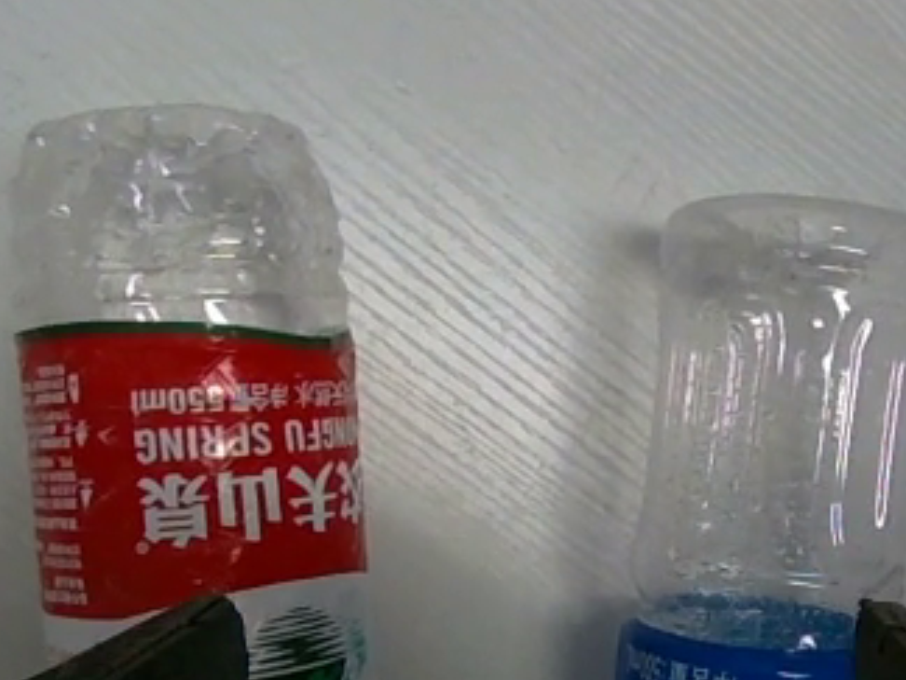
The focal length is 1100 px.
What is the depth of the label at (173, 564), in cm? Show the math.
True span ~ 5.9 cm
Opposite edges: (39, 573), (366, 552)
Span in the image = sqrt((366 - 39)**2 + (573 - 552)**2) = 328 px
Distance from the camera = focal length * true span / span in the image = 1100 * 5.9 / 328 = 19.8 cm
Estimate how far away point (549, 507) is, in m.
0.274
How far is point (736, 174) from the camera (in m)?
0.282
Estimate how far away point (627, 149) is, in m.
0.274
